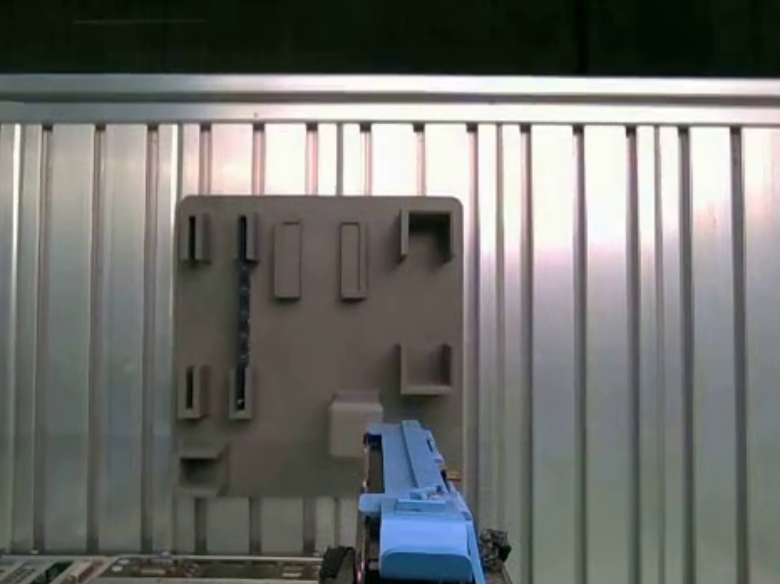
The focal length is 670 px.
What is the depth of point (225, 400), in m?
0.476
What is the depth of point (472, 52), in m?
1.302
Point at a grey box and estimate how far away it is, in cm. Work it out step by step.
Location: (355, 325)
Opposite edges: (318, 198), (318, 496)
Apparent span = 496 − 198 = 298 px
Real span ≈ 21.5 cm
Distance from the camera = focal length × real span ÷ apparent span = 670 × 21.5 ÷ 298 = 48.3 cm
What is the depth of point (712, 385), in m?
0.488
